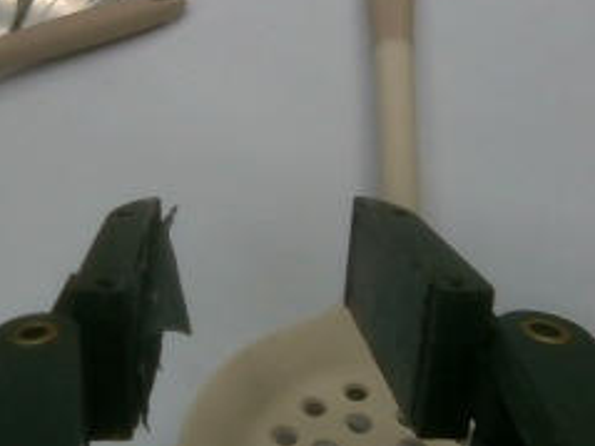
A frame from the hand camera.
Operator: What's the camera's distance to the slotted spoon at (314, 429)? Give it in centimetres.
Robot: 14.0 centimetres
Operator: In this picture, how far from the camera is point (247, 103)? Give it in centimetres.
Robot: 23.1 centimetres
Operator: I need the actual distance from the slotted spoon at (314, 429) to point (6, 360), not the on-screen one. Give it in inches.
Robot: 3.8 inches
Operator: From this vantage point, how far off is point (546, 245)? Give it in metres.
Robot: 0.188 metres
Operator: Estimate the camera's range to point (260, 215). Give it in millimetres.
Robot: 199 millimetres
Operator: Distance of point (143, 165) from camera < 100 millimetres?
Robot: Nope
